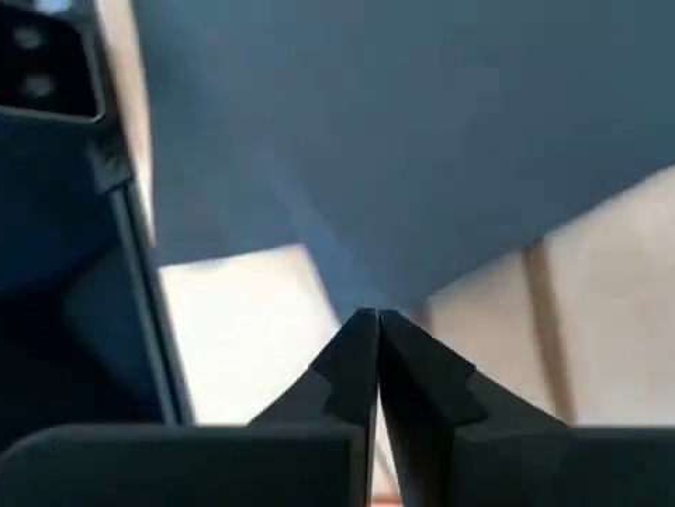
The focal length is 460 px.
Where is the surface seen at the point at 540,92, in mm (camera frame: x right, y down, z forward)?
(47, -37, 105)

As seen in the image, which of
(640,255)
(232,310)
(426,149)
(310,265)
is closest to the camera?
(640,255)

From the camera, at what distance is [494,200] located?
11.4 cm

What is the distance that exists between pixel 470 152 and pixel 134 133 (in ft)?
0.452

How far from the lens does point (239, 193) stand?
0.159 meters

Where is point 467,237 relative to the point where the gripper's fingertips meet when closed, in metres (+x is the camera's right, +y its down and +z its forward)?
(0.023, -0.023, 0.009)

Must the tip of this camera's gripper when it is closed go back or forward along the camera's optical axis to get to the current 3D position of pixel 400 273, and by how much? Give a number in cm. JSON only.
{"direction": "forward", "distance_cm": 2.1}

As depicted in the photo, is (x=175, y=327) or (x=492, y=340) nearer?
(x=492, y=340)

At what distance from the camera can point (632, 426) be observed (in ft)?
0.338

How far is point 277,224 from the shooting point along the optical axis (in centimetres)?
15.1

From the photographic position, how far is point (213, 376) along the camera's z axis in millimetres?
176

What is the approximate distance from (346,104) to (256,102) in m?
0.035

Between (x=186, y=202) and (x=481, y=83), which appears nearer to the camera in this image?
(x=481, y=83)

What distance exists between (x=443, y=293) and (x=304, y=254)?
0.047 m

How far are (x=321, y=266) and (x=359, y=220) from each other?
2.0 cm

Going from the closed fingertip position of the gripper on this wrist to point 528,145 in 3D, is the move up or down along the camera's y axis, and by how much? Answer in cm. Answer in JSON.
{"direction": "up", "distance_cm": 4.5}

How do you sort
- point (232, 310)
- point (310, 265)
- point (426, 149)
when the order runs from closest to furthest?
1. point (426, 149)
2. point (310, 265)
3. point (232, 310)

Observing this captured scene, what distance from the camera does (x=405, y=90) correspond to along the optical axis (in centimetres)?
12.3

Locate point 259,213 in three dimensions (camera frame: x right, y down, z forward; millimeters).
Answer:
(-26, -14, 155)

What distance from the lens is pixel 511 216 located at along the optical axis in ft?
0.367

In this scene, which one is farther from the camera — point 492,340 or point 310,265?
point 310,265

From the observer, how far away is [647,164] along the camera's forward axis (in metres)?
0.096

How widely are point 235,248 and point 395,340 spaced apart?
0.302 feet

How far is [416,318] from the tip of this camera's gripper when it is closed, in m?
0.022

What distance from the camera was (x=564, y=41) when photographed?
0.102 meters

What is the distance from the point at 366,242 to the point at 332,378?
0.230 feet

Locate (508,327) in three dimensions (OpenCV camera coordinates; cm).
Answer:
(4.3, 1.9, 11.5)
